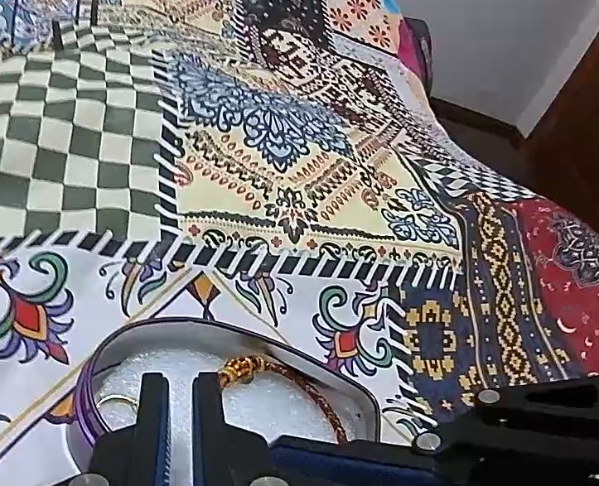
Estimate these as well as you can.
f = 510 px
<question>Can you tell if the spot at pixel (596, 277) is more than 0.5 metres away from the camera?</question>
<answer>No</answer>
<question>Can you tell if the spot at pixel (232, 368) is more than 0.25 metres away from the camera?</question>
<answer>No</answer>
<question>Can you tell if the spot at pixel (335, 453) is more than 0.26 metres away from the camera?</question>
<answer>No</answer>
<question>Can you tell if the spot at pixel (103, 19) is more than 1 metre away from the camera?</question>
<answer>No</answer>
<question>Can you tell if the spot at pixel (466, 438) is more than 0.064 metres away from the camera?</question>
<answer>Yes</answer>
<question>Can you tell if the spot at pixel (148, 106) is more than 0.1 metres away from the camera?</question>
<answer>Yes</answer>
